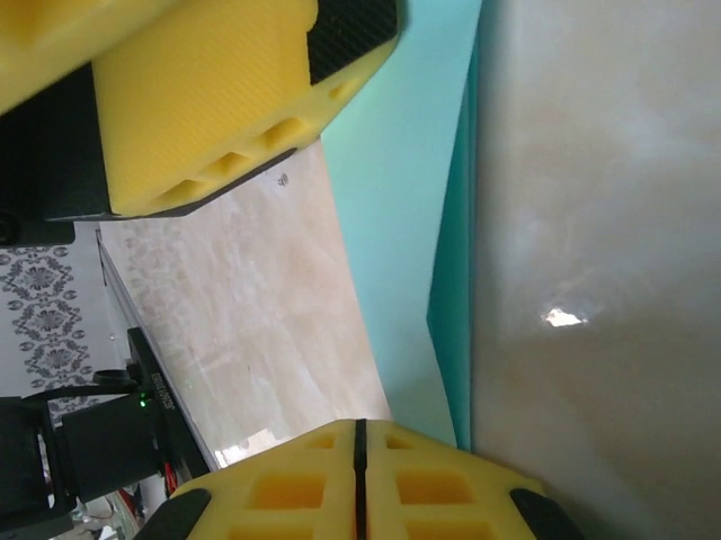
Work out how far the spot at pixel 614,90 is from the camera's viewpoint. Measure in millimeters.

49mm.

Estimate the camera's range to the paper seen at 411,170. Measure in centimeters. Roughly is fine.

7cm.

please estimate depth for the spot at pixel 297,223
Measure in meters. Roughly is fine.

0.11m.

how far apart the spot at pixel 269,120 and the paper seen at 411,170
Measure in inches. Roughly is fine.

1in.

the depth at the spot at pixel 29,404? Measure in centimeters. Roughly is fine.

29cm.

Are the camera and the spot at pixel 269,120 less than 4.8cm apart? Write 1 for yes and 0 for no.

0

